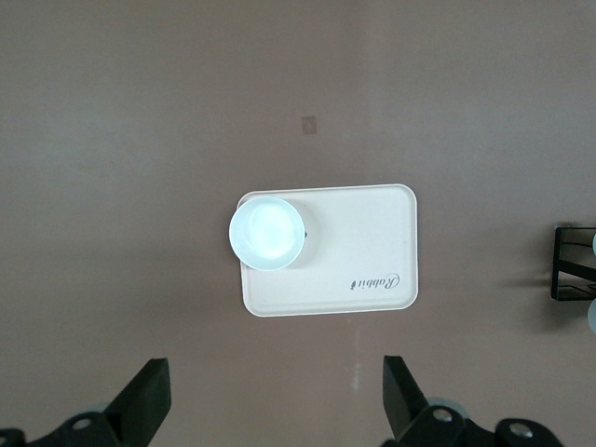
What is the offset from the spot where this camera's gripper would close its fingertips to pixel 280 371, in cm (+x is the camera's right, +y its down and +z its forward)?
(-2.6, 19.7, 48.5)

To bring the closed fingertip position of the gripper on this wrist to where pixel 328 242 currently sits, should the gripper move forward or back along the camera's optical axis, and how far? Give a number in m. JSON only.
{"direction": "forward", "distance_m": 0.459}

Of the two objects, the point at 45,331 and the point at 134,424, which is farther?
the point at 45,331

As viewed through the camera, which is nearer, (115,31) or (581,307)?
(115,31)

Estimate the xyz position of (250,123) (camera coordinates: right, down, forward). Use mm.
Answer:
(-84, -173, 599)

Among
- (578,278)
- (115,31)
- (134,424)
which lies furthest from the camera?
(578,278)

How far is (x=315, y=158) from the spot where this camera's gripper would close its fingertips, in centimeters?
47.8

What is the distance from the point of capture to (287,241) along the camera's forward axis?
23.69 inches

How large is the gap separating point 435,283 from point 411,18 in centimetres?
44.6

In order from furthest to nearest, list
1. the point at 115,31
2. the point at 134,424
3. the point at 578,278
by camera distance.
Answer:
the point at 578,278 → the point at 115,31 → the point at 134,424

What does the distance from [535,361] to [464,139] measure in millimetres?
425

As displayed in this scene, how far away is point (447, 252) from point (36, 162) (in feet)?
2.359

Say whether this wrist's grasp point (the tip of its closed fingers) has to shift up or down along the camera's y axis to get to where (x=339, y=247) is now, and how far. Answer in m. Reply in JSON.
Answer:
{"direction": "up", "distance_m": 0.028}

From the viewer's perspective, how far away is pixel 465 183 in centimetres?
61.4

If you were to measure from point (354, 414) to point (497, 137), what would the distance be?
0.552 metres

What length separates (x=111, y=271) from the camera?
62.6cm

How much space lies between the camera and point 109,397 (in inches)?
25.64

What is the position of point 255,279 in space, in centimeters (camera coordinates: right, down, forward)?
(-7.9, 9.1, 62.9)

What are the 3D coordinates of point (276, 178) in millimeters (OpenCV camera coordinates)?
(-42, -83, 610)

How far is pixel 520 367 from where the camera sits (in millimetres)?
652

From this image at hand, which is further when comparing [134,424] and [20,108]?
[20,108]

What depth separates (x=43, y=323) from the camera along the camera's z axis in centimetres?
63.6

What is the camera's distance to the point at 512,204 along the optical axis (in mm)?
619

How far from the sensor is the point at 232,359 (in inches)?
25.43

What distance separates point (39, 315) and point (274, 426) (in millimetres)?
466

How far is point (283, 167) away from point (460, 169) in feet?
0.986

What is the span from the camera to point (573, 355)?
65.1 cm
